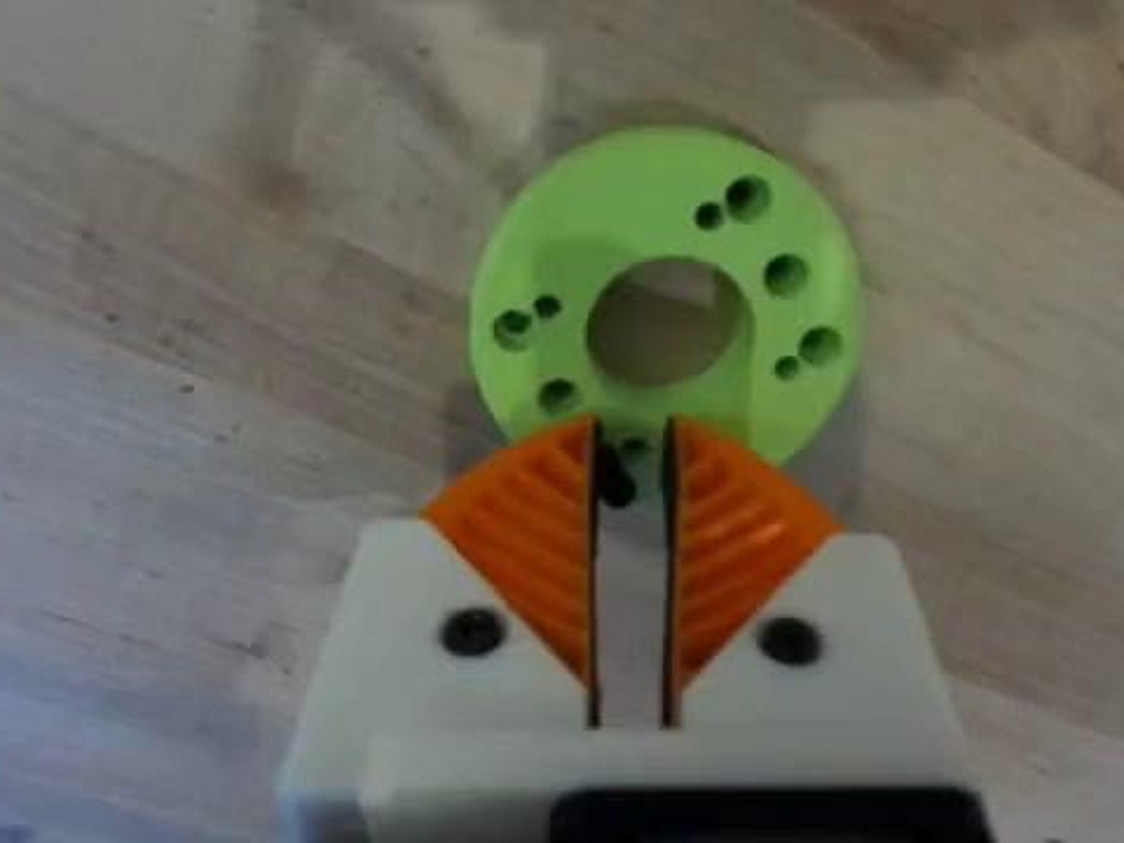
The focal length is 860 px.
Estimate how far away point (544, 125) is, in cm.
19.2
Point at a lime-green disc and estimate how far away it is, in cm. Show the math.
Position in the image: (666, 190)
Edge pixels: (471, 306), (858, 306)
Size in pixels = 858 - 471 = 387 px
Physical size ≈ 8.9 cm
Depth = focal length * physical size / size in pixels = 860 * 8.9 / 387 = 19.8 cm
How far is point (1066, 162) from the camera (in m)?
0.207
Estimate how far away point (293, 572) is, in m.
0.230
